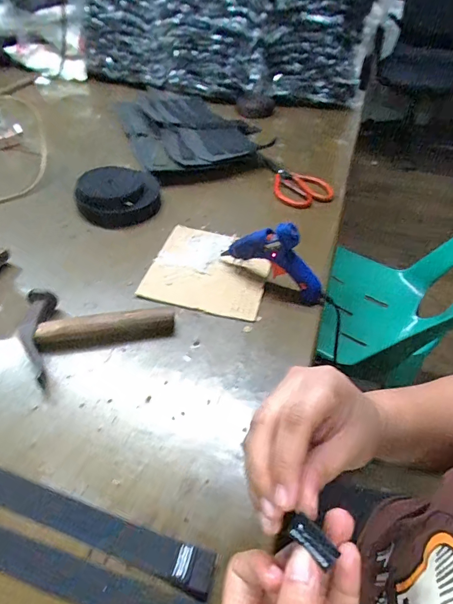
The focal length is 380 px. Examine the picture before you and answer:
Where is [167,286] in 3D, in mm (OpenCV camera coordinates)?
(-77, -20, 496)

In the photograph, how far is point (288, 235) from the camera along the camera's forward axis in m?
0.454

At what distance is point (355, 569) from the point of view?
0.185 metres

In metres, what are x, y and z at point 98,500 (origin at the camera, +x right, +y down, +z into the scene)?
(-0.108, 0.168, 0.322)

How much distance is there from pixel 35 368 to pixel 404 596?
368 mm

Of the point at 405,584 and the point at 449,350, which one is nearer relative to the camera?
the point at 405,584

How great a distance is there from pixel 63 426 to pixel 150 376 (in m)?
0.094

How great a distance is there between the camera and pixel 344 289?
92.2cm

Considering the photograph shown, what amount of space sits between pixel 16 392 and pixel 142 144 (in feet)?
1.649

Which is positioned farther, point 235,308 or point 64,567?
point 235,308

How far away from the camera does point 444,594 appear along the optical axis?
0.653 feet

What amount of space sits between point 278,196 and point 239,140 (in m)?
0.152

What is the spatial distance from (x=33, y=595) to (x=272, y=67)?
3.063 ft

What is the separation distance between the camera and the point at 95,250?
529mm

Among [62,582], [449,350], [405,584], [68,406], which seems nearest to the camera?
[405,584]

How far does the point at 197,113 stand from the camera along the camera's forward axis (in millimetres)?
777

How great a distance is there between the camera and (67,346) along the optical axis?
1.377 ft

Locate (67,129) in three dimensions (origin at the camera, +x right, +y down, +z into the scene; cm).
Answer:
(-38.9, -42.3, 94.0)

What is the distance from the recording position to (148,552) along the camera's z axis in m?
0.298

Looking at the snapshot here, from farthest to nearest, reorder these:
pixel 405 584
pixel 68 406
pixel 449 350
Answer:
pixel 449 350 → pixel 68 406 → pixel 405 584

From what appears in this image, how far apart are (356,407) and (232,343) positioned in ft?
0.762

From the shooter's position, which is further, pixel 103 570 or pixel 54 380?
pixel 54 380

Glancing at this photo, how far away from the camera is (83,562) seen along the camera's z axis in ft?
0.956
